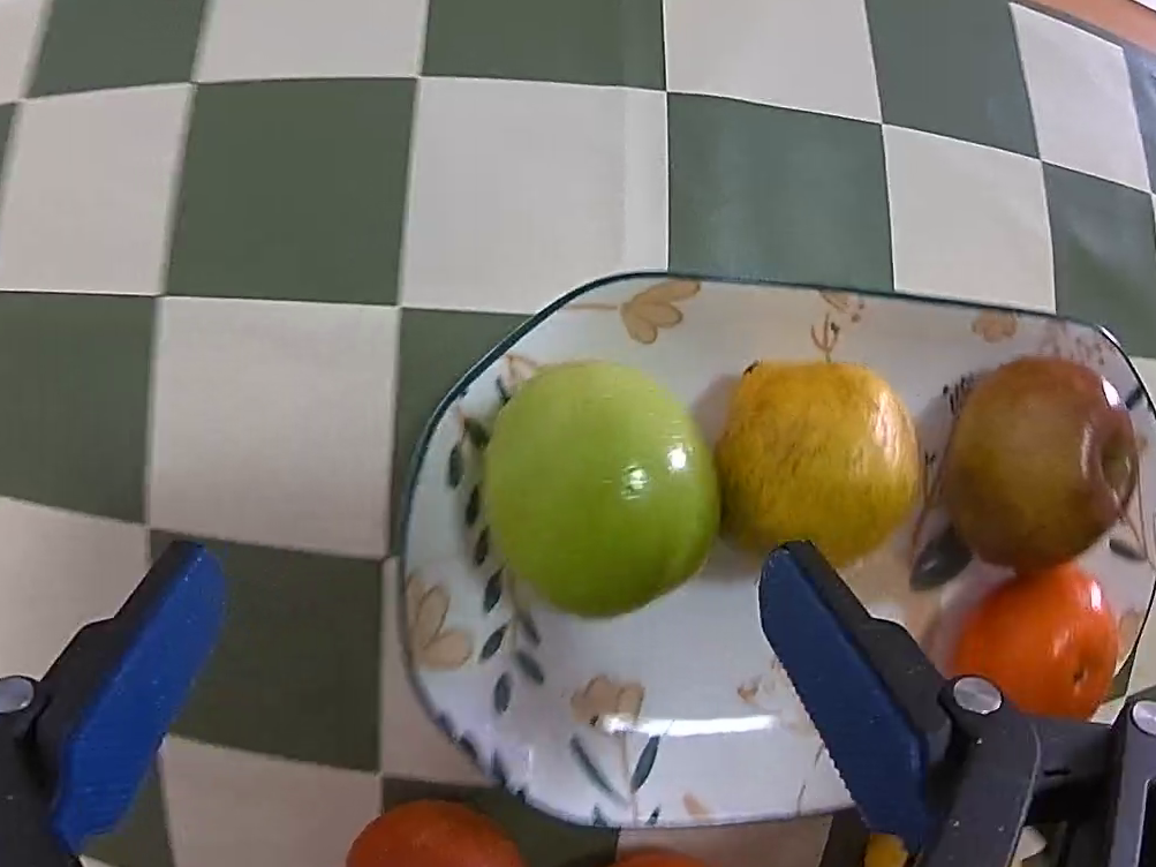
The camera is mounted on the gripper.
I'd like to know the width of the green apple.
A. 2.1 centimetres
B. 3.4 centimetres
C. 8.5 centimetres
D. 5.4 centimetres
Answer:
D
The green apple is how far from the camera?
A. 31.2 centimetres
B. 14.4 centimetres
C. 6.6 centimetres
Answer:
B
